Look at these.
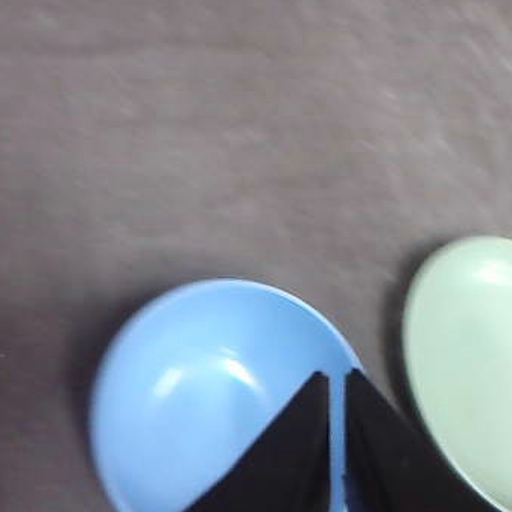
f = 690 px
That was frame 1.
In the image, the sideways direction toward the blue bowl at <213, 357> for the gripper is left.
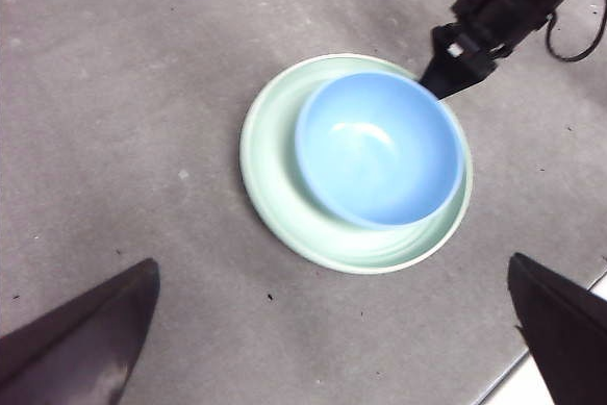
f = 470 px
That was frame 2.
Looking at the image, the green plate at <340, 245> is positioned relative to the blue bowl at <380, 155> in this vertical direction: down.
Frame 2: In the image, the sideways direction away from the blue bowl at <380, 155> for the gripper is left.
